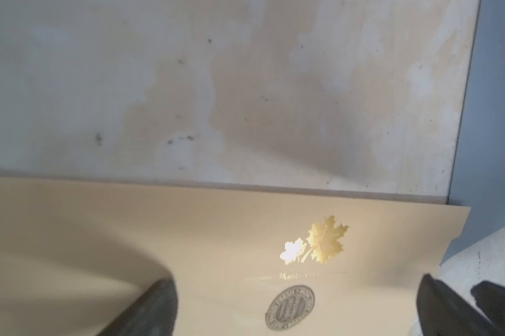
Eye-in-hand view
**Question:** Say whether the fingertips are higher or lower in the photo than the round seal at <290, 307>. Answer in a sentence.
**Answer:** The fingertips are higher in the photo.

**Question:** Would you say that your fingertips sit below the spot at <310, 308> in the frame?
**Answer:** No.

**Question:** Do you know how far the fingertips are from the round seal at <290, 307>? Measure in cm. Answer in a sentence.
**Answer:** The round seal at <290, 307> lies roughly 4 cm from the fingertips.

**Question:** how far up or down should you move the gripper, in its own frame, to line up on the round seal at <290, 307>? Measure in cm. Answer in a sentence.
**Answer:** The TCP, moving up or down in the gripper's own frame to center on the round seal at <290, 307>, needs to go 4 cm down.

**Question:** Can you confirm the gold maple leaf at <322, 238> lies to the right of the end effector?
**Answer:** Yes.

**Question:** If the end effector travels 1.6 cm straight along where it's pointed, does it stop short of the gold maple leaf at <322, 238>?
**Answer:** Yes.

